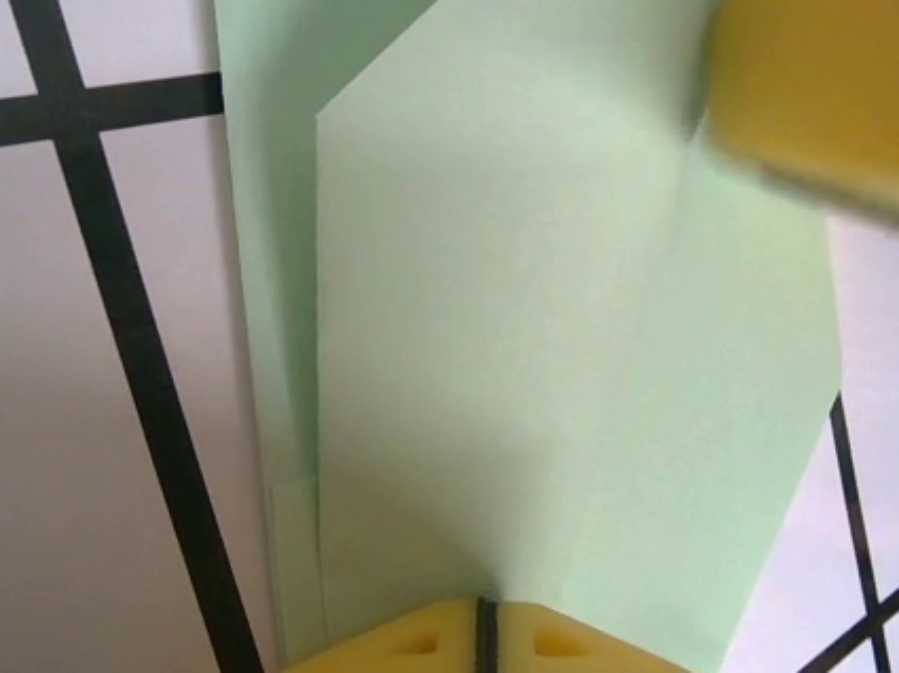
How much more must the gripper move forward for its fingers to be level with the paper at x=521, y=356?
About 0.018 metres.

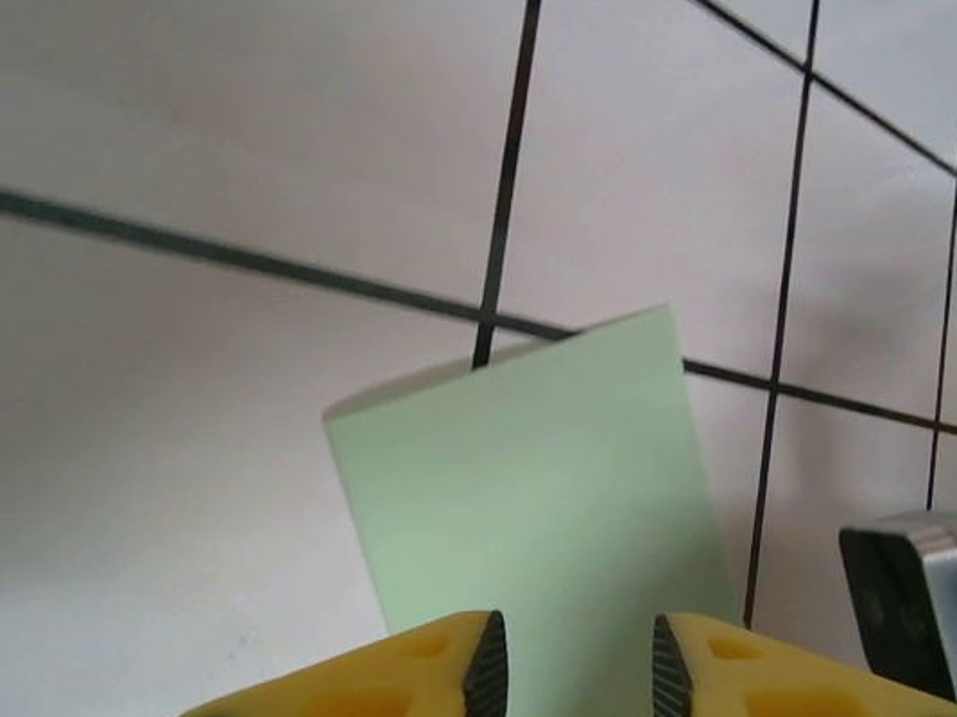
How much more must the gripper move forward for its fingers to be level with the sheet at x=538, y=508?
About 0.066 metres.

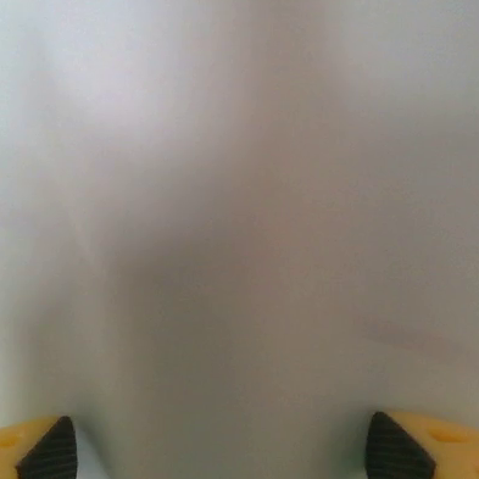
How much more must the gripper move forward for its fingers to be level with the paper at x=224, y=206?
About 0.012 metres.

